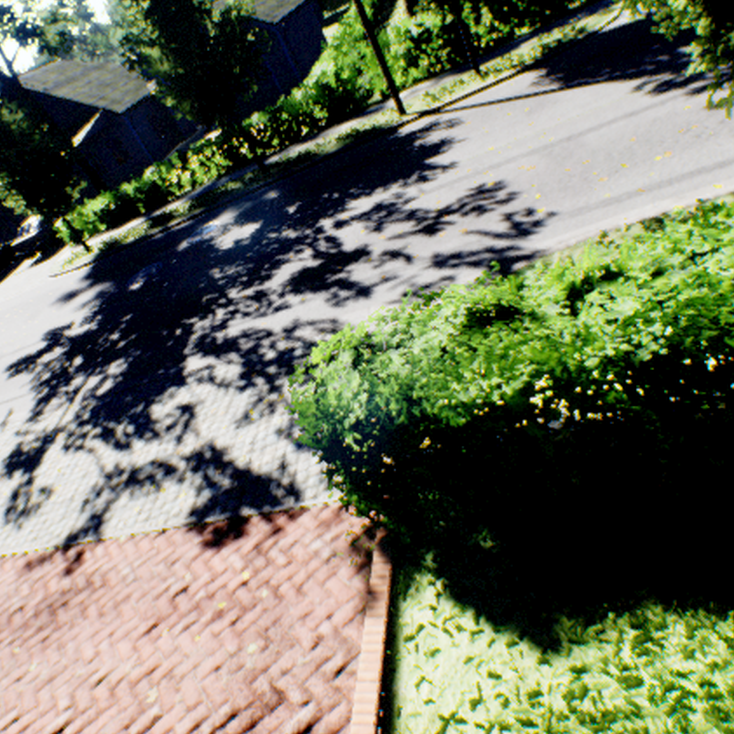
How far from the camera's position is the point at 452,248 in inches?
356

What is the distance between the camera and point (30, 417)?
36.0 ft

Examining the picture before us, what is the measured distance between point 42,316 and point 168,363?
366 inches

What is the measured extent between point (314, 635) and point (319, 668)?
30cm

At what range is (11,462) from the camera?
31.9ft

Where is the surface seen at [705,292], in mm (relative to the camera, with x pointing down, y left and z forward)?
(-499, -2102, 3815)

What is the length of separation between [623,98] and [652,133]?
1898 mm

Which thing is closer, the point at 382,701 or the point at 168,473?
the point at 382,701

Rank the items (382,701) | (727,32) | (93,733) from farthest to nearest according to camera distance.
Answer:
(727,32)
(93,733)
(382,701)

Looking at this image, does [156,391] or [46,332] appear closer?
[156,391]

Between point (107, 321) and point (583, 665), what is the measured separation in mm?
12740

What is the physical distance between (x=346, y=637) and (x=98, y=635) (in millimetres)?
2888

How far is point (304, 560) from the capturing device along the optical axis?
5669mm

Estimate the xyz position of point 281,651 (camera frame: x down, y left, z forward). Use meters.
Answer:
(2.37, 0.75, 4.94)

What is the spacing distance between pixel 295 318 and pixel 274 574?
15.7 ft

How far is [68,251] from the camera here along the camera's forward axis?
22.2 metres

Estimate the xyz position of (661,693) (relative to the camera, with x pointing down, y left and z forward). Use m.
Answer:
(1.88, -1.69, 3.78)

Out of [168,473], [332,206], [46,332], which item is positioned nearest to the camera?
[168,473]

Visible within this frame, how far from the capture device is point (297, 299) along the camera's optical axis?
393 inches

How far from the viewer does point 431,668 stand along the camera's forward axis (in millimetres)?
4450

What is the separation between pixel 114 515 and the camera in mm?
7454

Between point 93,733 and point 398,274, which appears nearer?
point 93,733

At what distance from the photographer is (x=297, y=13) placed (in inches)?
1115
